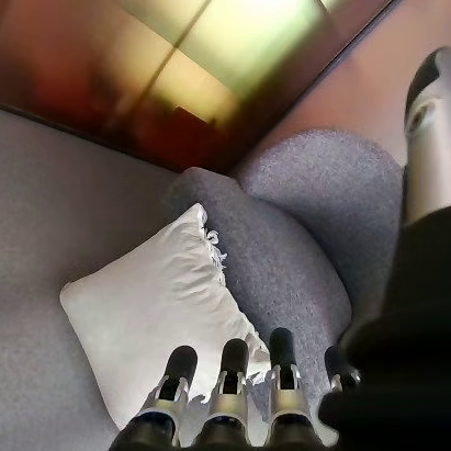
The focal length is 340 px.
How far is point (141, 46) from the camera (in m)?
1.102
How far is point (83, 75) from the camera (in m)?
1.096
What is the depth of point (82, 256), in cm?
96.3
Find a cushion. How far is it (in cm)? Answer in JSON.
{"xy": [161, 299], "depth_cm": 68.2}
